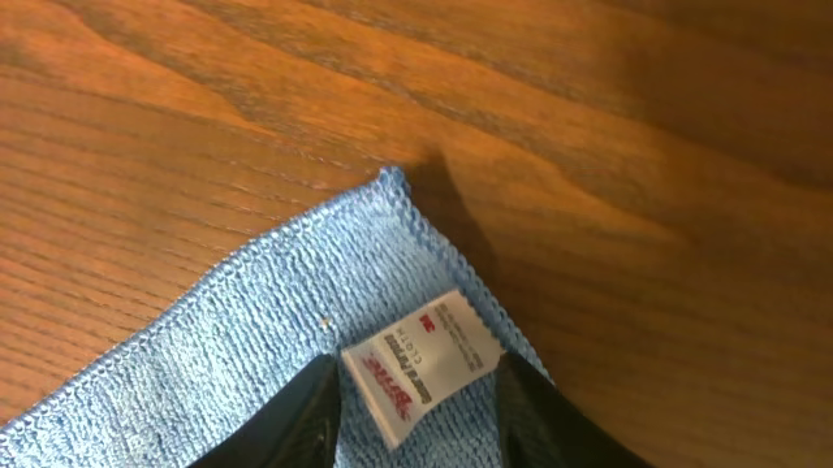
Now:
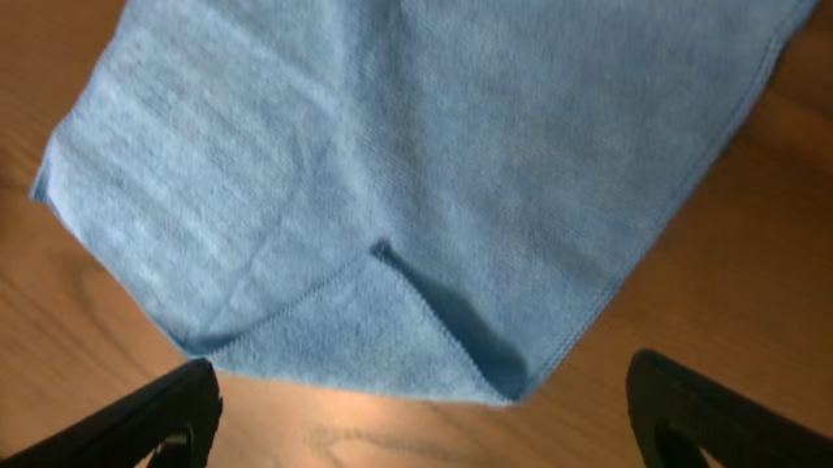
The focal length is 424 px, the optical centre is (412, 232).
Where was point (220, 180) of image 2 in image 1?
out of view
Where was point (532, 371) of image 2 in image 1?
out of view
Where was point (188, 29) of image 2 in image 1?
out of view
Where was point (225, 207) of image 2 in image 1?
out of view
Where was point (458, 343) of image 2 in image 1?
out of view
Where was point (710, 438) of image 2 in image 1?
on the gripper
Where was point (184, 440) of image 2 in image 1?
on the gripper
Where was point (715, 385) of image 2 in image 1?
on the gripper
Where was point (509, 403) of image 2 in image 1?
out of view
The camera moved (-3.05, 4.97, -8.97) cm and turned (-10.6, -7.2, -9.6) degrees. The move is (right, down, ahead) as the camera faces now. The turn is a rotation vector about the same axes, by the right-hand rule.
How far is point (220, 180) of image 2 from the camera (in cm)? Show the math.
In image 1: out of view, so can't triangulate
Depth by eye ≈ 22.9 cm
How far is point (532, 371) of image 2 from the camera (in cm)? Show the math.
In image 1: out of view, so can't triangulate
Depth by eye ≈ 19.9 cm
